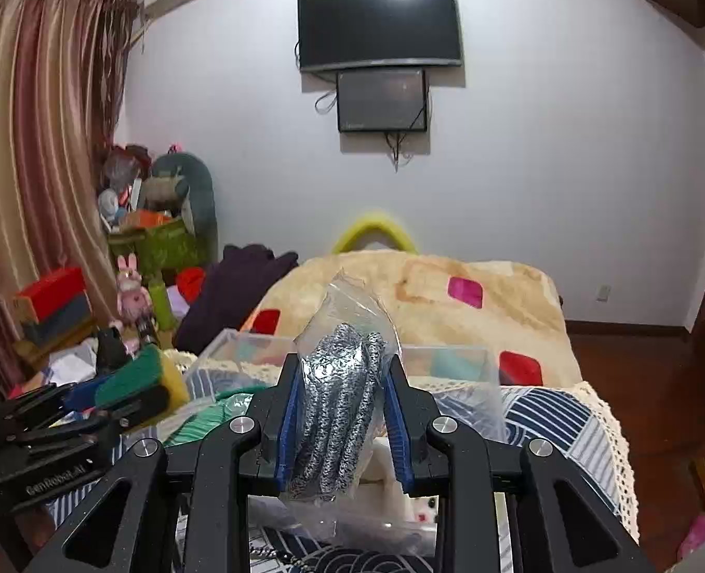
How far is pixel (542,50) from where the picture was taken? Give it in inches. Format: JSON
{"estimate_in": 37.9}
I wonder if pixel (335,271) is further away from the camera than pixel (437,379). Format: JSON
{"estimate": true}
What is the distance between pixel (408,244) and pixel (542,50), measured point to point? Give it in inches. Format: JSON
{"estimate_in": 46.5}
